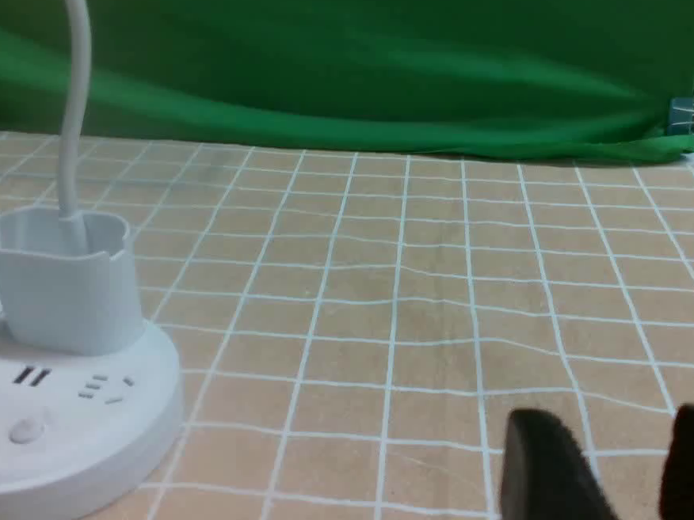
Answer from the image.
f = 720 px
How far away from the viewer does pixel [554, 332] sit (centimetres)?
The estimated depth of pixel [554, 332] from the camera is 40 centimetres.
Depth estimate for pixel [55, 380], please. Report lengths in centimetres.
The distance from the camera to pixel [55, 380] is 34 centimetres.
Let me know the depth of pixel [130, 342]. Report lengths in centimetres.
Pixel [130, 342] appears at a camera distance of 35 centimetres.
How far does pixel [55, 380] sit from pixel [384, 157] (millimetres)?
Measured in 3D, the distance from pixel [384, 157] to pixel [55, 380] is 356 millimetres.
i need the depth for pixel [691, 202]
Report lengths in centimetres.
Pixel [691, 202] appears at a camera distance of 53 centimetres.
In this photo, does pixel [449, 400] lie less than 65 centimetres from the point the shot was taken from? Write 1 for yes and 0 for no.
1
